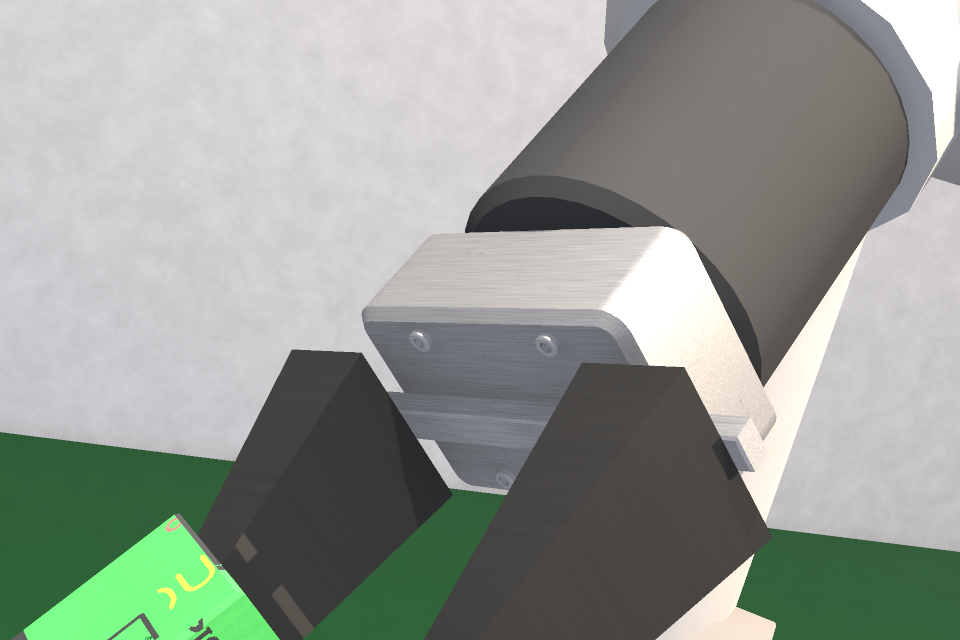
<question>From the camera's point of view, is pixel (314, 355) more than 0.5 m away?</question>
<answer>No</answer>
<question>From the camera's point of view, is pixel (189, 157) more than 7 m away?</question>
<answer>No</answer>
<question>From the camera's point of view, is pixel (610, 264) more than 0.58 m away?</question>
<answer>No</answer>
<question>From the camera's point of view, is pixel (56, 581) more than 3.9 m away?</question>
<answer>No</answer>
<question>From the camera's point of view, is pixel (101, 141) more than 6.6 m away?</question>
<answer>No</answer>
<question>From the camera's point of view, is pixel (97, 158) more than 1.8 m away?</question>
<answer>Yes</answer>
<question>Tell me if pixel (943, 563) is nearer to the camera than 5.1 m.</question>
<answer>Yes</answer>
